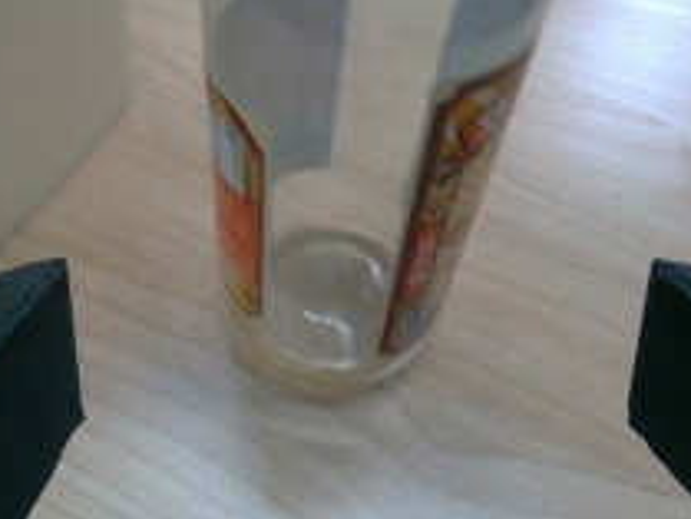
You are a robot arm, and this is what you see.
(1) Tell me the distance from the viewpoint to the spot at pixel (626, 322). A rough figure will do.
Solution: Roughly 224 mm
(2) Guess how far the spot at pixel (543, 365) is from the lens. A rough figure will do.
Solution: Roughly 212 mm
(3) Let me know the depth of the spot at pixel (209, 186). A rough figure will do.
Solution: Roughly 242 mm
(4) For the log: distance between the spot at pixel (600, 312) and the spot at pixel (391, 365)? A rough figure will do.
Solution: Roughly 74 mm
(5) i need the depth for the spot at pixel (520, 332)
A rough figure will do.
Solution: Roughly 218 mm
